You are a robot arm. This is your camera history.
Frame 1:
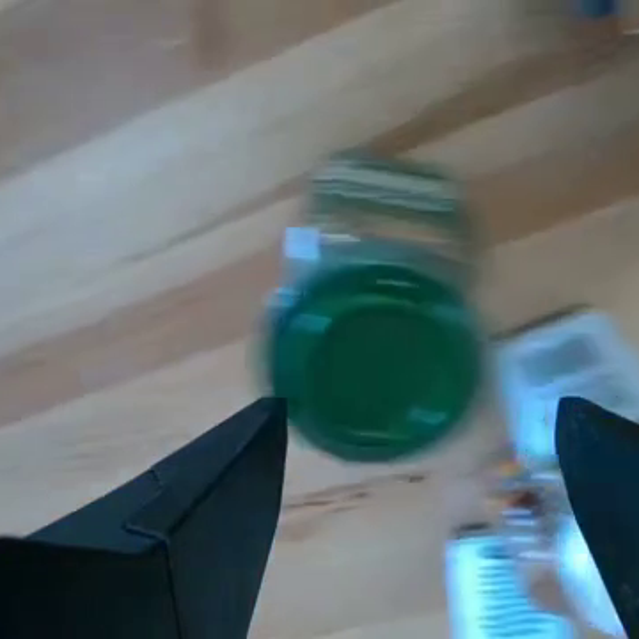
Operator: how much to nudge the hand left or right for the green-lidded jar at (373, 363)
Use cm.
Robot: left: 1.0
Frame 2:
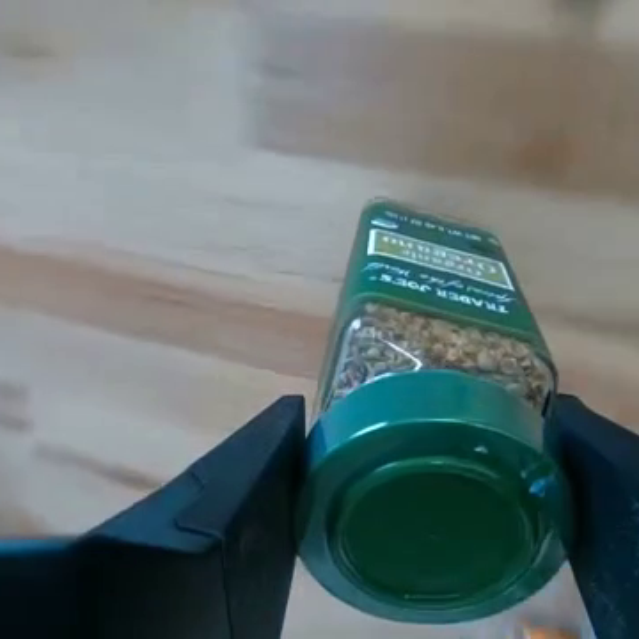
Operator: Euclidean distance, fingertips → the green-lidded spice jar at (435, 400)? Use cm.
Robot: 2.8
